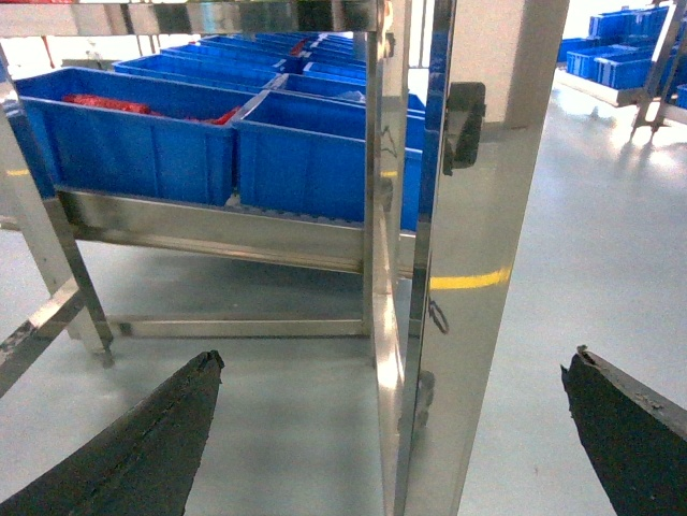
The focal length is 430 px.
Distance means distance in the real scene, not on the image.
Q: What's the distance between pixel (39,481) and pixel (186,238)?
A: 86.1 centimetres
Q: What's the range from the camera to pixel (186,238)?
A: 87.3 centimetres
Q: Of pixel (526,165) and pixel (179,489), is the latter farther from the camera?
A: No
